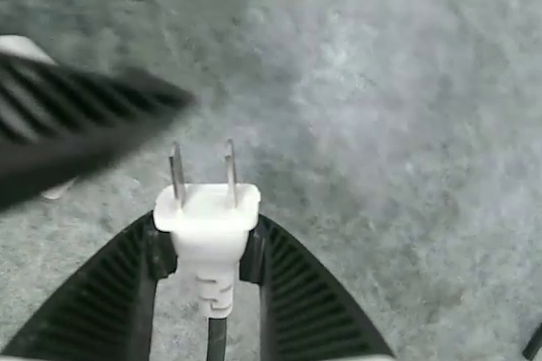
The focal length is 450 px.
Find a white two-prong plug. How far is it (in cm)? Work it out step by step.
Pixel: (210, 219)
Endpoints: (154, 210), (248, 237)
Size in the image = √((248 - 154)² + (237 - 210)²) = 98 px
Actual size ≈ 2.5 cm
Depth = focal length · actual size / size in the image = 450 · 2.5 / 98 = 11.5 cm
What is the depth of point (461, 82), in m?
0.178
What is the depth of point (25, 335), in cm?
8.0
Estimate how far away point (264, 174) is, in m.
0.179
